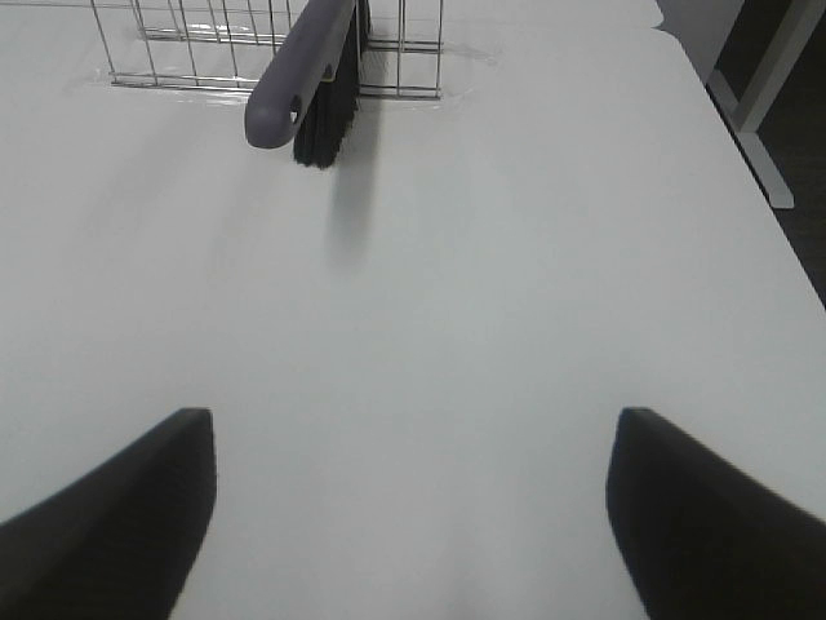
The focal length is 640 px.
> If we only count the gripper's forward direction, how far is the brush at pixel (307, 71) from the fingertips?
307 mm.
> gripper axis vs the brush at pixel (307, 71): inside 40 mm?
No.
